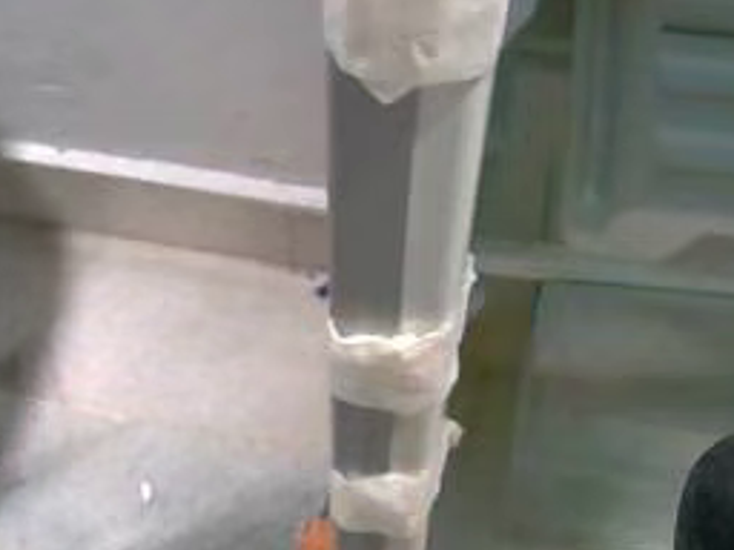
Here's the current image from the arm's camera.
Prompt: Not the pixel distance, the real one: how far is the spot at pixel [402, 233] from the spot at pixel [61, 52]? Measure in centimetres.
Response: ~66.2 cm.

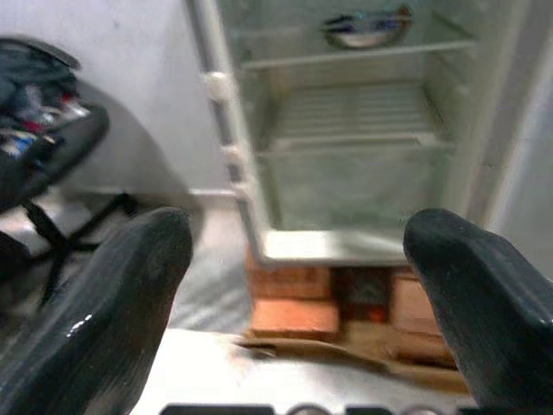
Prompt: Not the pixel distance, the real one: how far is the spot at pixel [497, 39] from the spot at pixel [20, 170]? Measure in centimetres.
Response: ~95.9 cm.

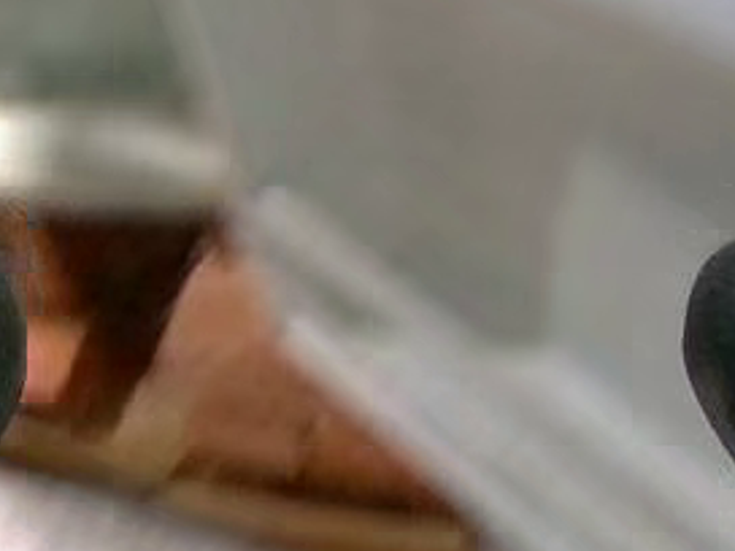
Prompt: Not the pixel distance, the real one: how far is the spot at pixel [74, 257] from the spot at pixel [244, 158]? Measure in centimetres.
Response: ~42.0 cm.

